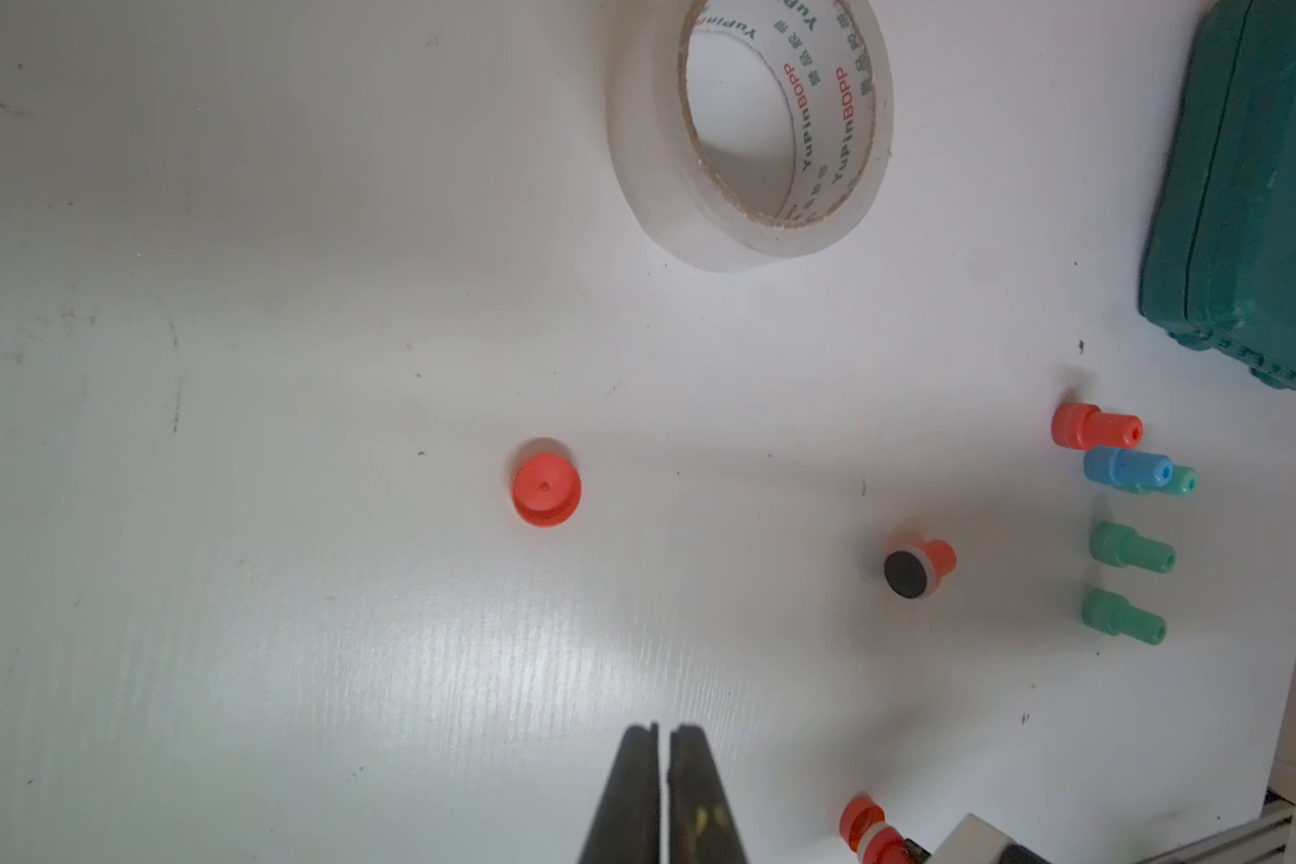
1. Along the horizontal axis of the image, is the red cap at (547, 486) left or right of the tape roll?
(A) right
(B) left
(B)
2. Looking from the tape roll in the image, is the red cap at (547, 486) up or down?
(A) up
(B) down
(B)
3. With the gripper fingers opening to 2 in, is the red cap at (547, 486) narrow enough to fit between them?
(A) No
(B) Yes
(B)
